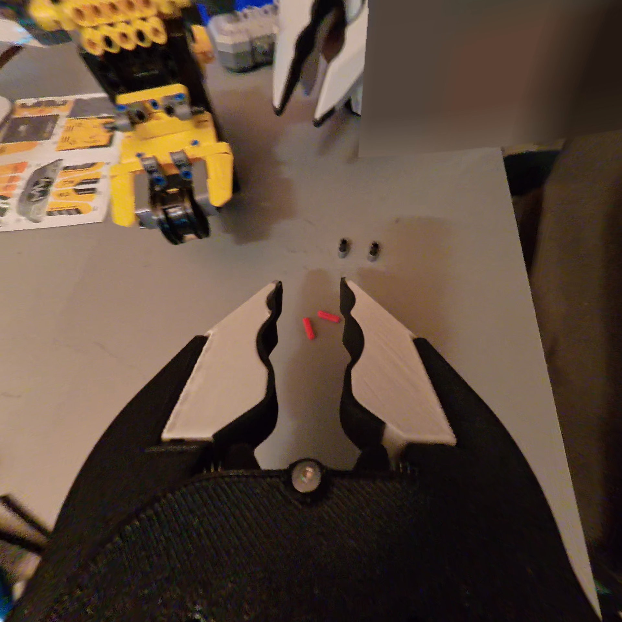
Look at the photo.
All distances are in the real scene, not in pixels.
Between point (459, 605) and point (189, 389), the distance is 7.0 cm.
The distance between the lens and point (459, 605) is 3.8 cm.
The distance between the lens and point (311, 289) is 19.9 cm.
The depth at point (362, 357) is 8.5 cm.
